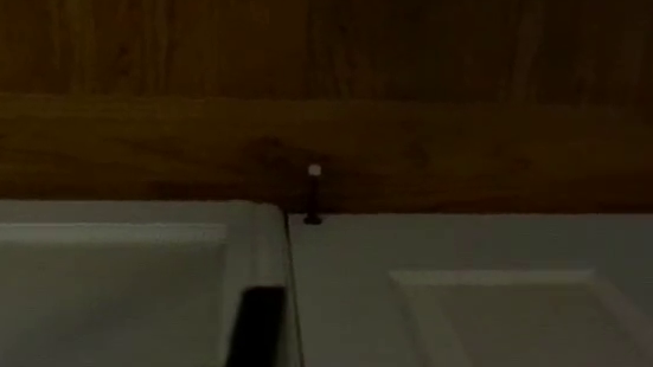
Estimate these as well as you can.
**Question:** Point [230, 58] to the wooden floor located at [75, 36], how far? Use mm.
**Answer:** ~193mm.

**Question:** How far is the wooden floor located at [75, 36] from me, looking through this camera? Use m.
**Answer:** ~1.12m.

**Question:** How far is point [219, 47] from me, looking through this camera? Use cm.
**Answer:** ~114cm.

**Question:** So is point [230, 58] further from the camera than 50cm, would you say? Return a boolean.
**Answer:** True

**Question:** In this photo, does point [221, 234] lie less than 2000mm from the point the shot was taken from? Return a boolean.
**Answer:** True

